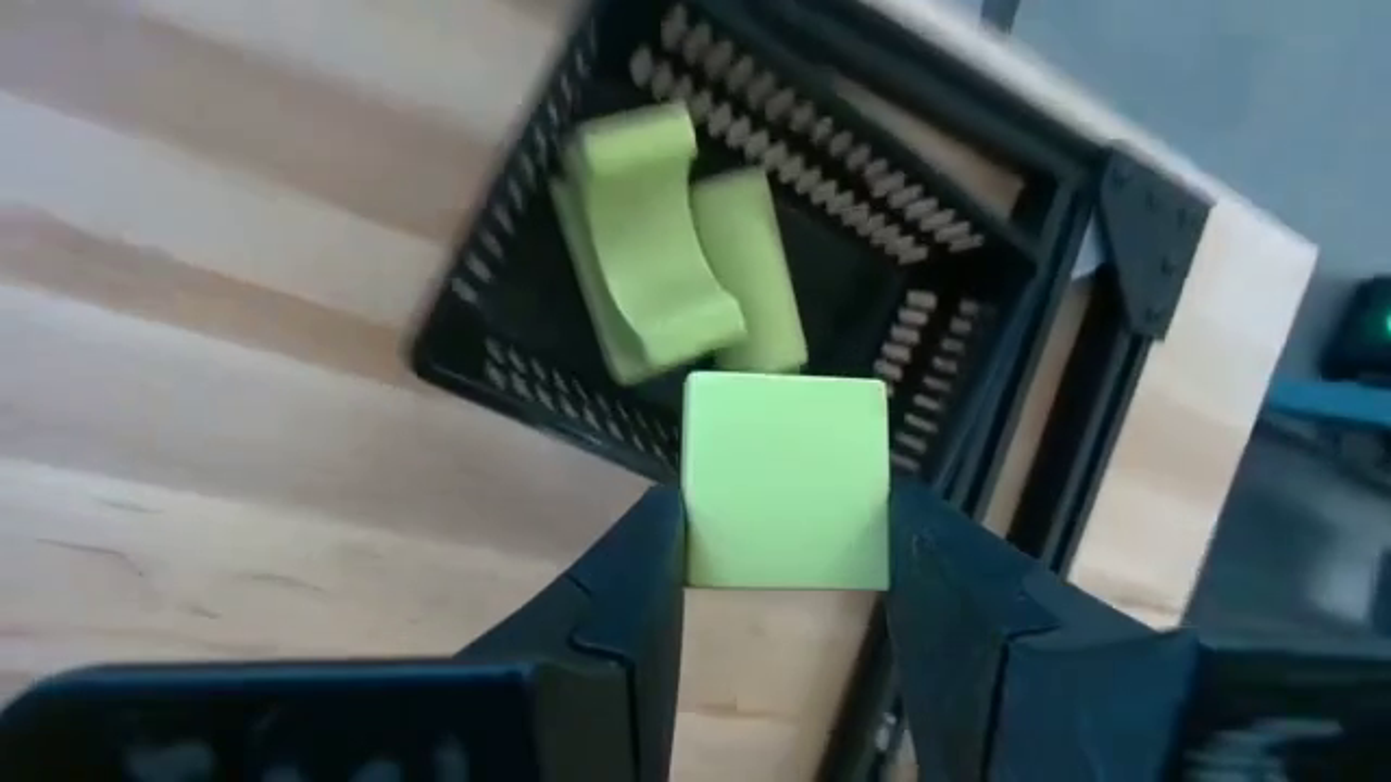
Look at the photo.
How far off is the black basket at (909, 263) from whoever took this picture? Round it. Answer: 0.25m
Tell me how far into the scene the light green block at (785, 448) sits, measured from the camera. Round it. Answer: 0.10m
How far is the black basket at (909, 263) away from the light green block at (785, 448)? Round it. Answer: 0.17m
Before I do anything, I need to know how wide the light green block at (785, 448) is. Round it. Answer: 0.03m
